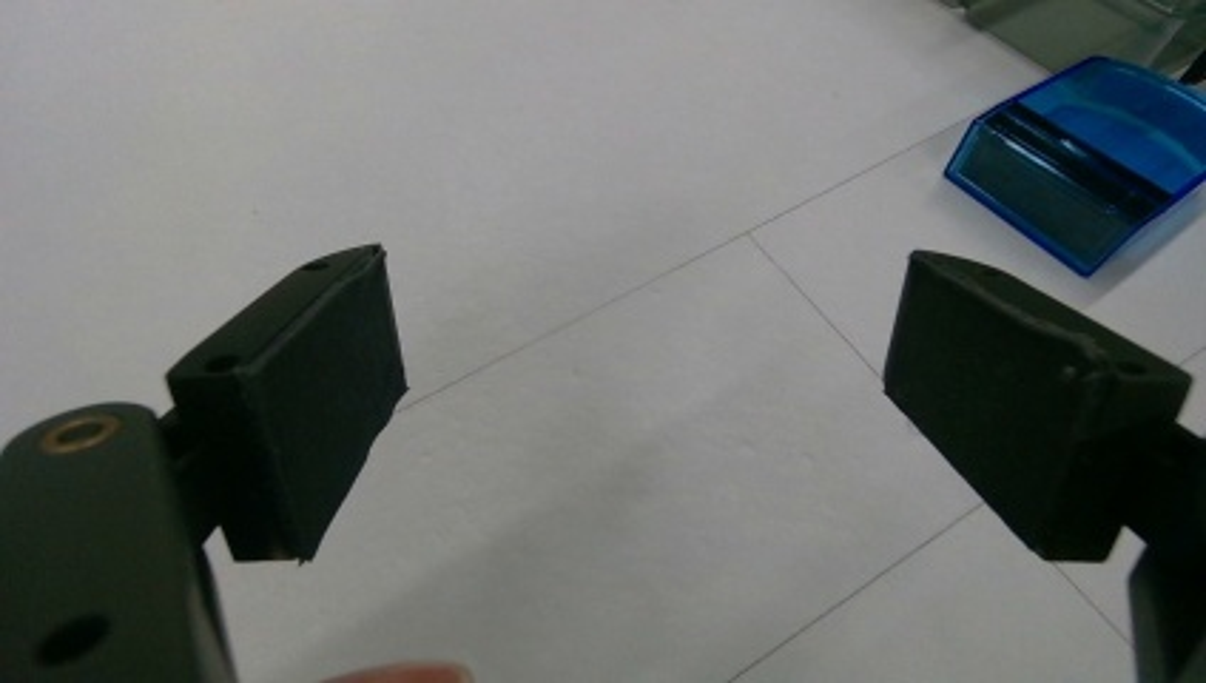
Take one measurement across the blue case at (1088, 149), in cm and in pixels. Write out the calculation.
Physical span ~ 4.9 cm
Edge pixels: (1016, 97), (1167, 208)
Span in pixels = sqrt((1167 - 1016)**2 + (208 - 97)**2) = 187 px
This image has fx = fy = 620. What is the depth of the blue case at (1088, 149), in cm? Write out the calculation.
Distance = focal length * physical span / span in pixels = 620 * 4.9 / 187 = 16.2 cm
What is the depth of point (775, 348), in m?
0.164
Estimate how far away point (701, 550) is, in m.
0.139
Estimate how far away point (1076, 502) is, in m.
0.071
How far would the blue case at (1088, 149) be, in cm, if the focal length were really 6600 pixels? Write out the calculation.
Distance = focal length * physical span / span in pixels = 6600 * 4.9 / 187 = 172.9 cm
